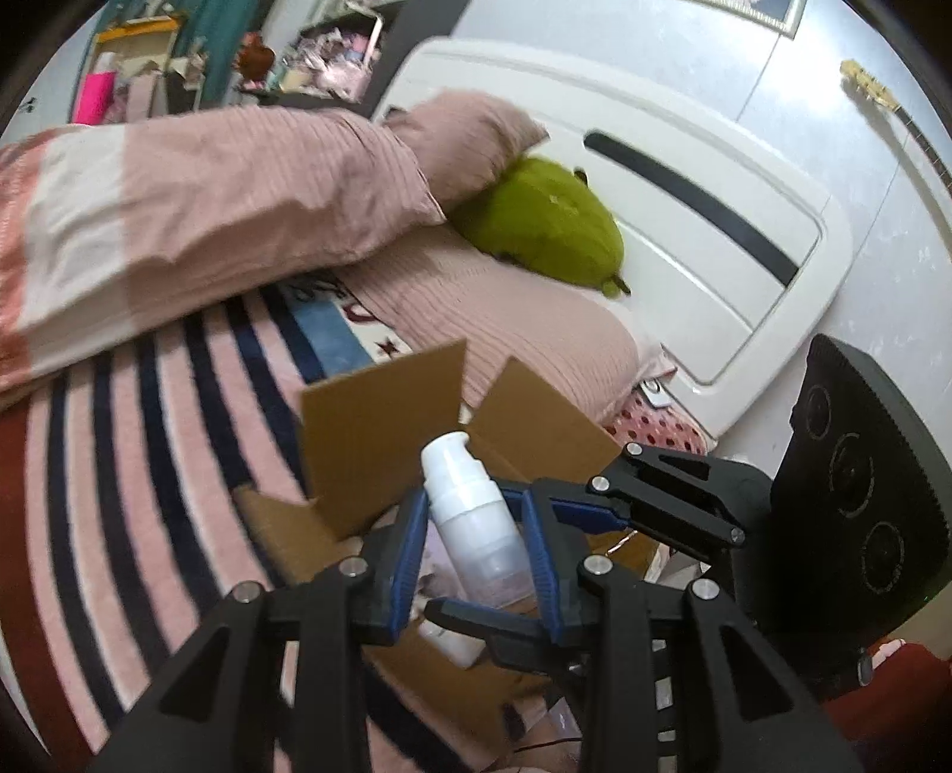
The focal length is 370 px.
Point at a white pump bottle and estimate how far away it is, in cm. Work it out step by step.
Location: (473, 518)
Endpoints: (438, 533), (508, 509)
Apparent size = √((508 − 438)² + (533 − 509)²) = 74 px
Real size ≈ 2.4 cm
Depth = focal length × real size ÷ apparent size = 370 × 2.4 ÷ 74 = 12.0 cm
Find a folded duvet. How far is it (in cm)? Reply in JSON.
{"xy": [196, 203], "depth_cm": 28.8}
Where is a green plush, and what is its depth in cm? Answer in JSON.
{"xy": [548, 225], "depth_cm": 56.5}
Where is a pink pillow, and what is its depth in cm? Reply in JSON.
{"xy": [470, 149], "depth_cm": 47.1}
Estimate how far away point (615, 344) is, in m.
0.52
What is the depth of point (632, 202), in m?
0.62
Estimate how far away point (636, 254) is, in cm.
64.9
